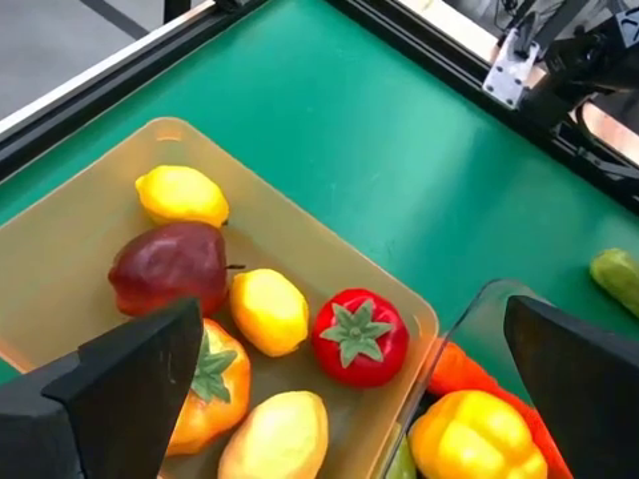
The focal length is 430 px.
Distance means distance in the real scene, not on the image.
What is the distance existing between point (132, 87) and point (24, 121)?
96mm

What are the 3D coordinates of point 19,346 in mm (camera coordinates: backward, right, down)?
(-269, -190, 68)

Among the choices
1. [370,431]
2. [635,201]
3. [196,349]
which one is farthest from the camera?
[635,201]

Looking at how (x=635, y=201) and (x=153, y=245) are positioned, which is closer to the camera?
(x=153, y=245)

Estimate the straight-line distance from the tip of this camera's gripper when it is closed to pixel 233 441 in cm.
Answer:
17.5

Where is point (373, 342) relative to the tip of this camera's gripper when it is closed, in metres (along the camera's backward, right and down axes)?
(-0.171, 0.025, 0.047)

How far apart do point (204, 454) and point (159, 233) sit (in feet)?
0.461

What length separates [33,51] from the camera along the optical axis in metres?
1.433

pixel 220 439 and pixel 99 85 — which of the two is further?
pixel 99 85

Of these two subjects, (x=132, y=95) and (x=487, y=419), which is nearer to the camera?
(x=487, y=419)

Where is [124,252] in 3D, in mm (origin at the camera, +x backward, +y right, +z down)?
(-277, -126, 8)

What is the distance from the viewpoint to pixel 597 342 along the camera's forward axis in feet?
0.253

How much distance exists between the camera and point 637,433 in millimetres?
68

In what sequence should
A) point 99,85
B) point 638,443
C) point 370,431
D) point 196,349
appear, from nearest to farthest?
point 638,443
point 196,349
point 370,431
point 99,85

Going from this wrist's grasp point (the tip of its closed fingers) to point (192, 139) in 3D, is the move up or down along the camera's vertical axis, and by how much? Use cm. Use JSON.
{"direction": "up", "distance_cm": 9.4}

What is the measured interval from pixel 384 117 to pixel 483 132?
0.457ft

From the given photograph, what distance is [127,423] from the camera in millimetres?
73

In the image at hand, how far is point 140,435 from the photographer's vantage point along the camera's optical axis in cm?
7.7

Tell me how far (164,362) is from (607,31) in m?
0.542

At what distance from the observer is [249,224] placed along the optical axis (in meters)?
0.341

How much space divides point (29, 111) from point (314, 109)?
258 mm

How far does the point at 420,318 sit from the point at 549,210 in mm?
294

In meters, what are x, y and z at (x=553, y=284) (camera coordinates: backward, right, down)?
(-0.449, 0.245, 0.047)

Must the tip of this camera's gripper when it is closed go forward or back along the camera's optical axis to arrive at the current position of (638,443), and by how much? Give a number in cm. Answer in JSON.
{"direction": "back", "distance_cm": 4.1}

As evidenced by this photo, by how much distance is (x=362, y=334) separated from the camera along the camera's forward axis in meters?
0.282

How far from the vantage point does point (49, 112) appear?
0.344 metres

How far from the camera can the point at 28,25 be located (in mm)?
1476
